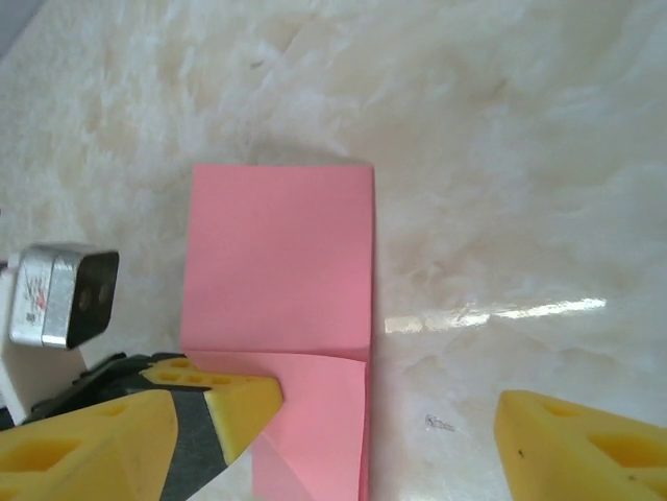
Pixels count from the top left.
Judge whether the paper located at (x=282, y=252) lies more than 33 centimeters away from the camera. No
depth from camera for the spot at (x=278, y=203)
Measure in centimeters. 22.0 centimeters
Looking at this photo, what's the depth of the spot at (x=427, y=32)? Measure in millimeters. 204 millimeters
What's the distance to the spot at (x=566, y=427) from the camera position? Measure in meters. 0.071 meters
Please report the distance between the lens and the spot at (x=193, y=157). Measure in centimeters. 30.4 centimeters
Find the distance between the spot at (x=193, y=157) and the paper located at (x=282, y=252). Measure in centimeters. 13.8 centimeters
